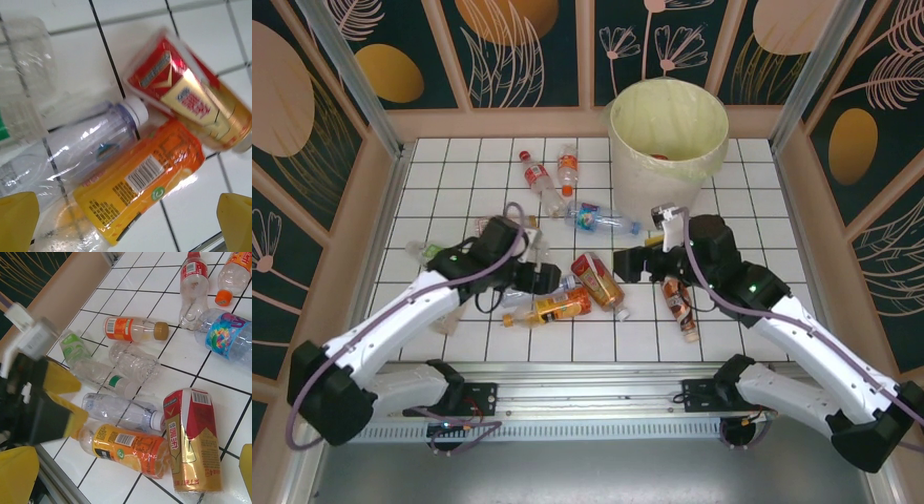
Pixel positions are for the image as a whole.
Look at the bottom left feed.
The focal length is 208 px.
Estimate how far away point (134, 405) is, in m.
0.416
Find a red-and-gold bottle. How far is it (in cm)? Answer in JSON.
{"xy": [192, 441], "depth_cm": 27.3}
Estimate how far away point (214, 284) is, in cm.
48.1
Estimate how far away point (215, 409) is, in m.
0.346
